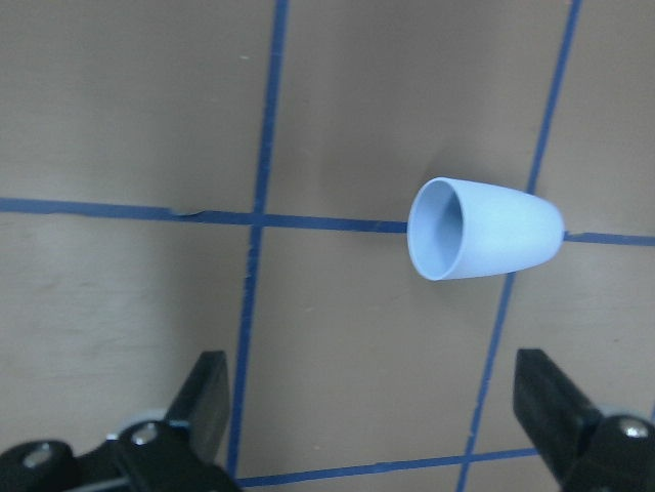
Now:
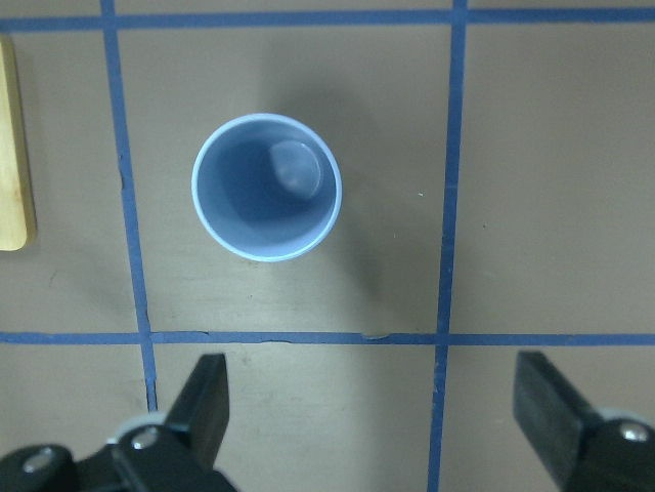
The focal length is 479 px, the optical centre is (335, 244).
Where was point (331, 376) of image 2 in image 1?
[131, 258]
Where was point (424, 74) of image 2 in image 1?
out of view
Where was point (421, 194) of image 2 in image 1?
[242, 56]
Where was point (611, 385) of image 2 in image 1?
[413, 276]
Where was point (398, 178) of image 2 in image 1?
[219, 34]
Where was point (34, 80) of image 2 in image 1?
out of view
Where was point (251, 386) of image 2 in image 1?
[29, 267]
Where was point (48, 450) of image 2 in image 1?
on the gripper
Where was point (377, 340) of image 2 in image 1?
[187, 218]
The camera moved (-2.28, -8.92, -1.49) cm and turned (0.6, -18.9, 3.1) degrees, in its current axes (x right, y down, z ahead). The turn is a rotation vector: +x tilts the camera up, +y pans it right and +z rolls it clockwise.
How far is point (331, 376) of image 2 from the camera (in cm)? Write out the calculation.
Match in image 1: (131, 258)
Lens distortion: small
Corrected for the turn = (131, 258) rotated by (-0.6, 18.9, -3.1) degrees = (301, 268)
Parallax in y = 268 - 376 = -108 px
Pixels from centre = 268 - 244 = 24 px
Depth = (focal length * move down - pixels from centre * move ahead) / parallax = (479 * (-8.92) - 24 * (-1.49)) / (-108) = (-4272.68 - (-35.76)) / (-108) = -4236.92 / (-108) = 39.2 cm
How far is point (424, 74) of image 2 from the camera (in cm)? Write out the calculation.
Match in image 1: out of view, so can't triangulate
Depth: about 33.2 cm
